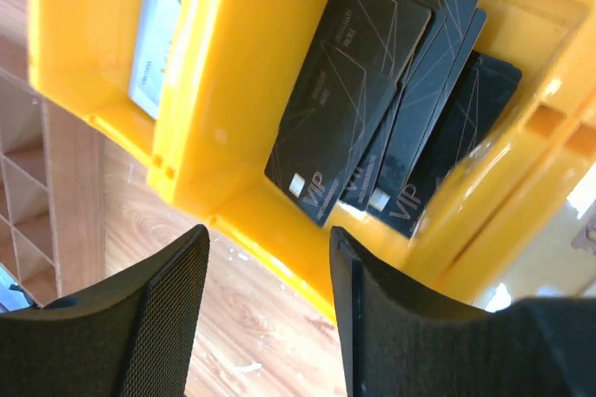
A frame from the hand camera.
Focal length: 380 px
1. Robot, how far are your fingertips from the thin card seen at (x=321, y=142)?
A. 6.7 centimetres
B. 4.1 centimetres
A. 6.7 centimetres
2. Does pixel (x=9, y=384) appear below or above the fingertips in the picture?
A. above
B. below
B. below
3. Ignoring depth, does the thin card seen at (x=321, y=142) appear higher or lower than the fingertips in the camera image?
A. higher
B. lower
A. higher
